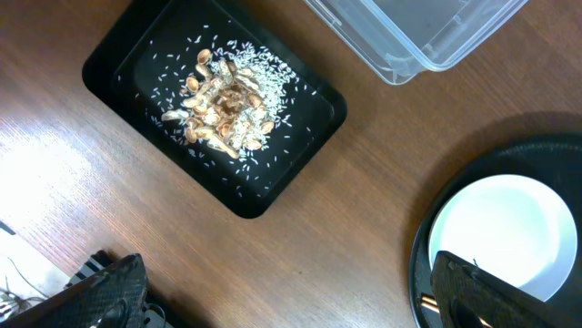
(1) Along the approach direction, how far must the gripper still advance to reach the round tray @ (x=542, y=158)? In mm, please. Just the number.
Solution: 273
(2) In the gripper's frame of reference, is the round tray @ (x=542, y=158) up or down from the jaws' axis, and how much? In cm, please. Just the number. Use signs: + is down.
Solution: 9
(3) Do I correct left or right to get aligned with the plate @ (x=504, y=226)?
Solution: right
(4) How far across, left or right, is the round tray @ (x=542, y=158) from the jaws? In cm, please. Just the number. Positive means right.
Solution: 32
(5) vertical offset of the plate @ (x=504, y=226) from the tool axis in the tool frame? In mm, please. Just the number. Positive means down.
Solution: 170
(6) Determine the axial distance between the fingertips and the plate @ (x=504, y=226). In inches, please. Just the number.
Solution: 9
